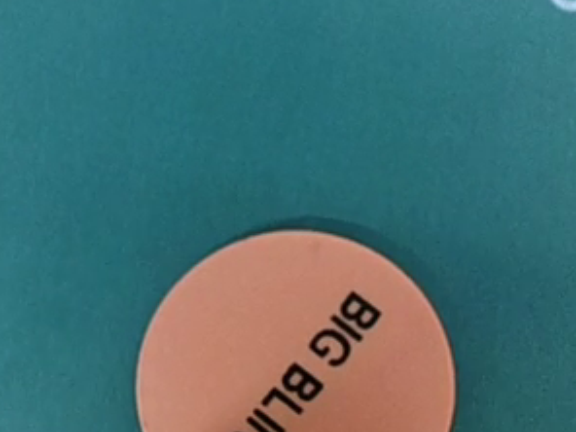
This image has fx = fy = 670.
What distance separates the point at <176, 98> from the camera?
(A) 6 centimetres
(B) 11 centimetres
(B)

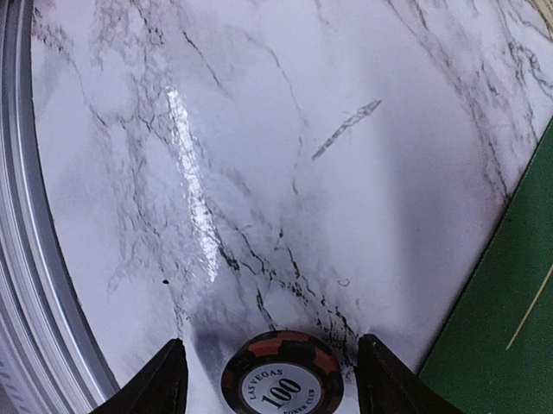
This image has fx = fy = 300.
What distance separates the point at <516, 93> from the camera?
(A) 4 centimetres
(B) 8 centimetres
(B)

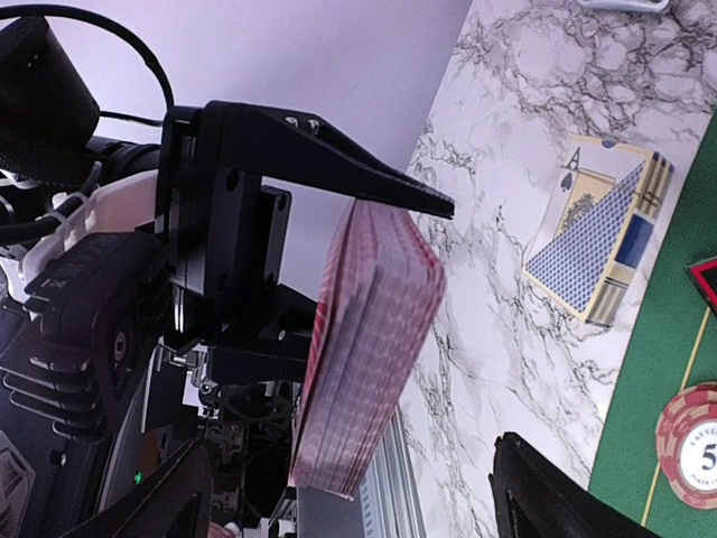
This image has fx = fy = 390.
What distance separates the point at <282, 342> from the camera?
(A) 22 centimetres
(B) 15 centimetres
(C) 31 centimetres
(B)

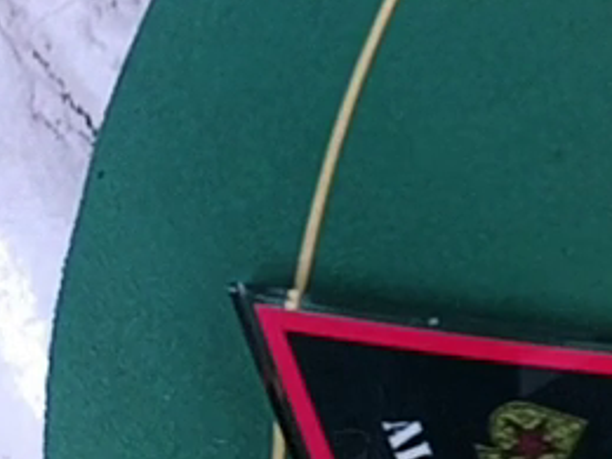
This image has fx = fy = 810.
What distance separates the point at <544, 149> from the camera?
(A) 22 centimetres
(B) 11 centimetres
(B)

